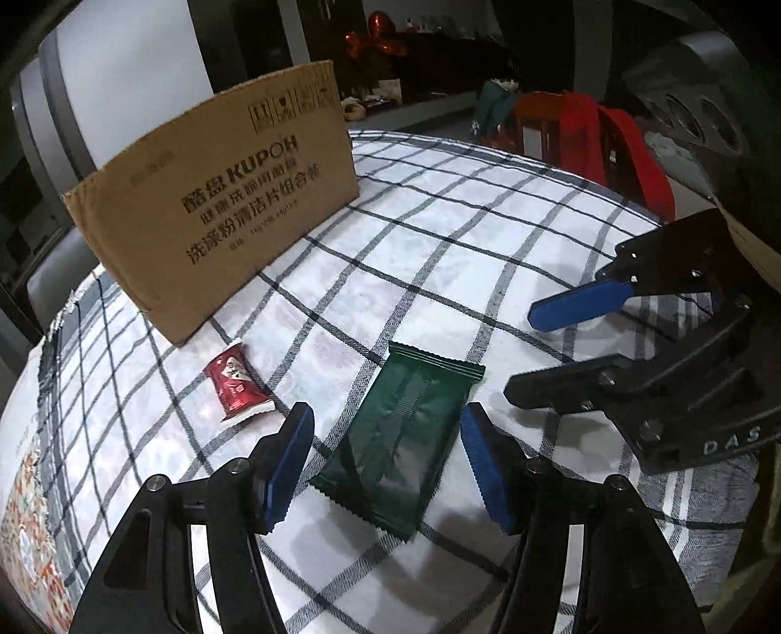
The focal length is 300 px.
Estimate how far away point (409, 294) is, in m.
0.201
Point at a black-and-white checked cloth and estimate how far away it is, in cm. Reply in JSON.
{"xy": [454, 236], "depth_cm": 23.4}
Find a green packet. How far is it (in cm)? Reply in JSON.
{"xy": [383, 469], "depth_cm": 12.6}
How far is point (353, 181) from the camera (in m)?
0.277
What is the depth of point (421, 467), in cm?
12.5
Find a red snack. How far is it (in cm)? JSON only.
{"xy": [242, 399], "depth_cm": 15.0}
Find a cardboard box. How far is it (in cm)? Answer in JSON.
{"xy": [183, 216], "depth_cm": 15.8}
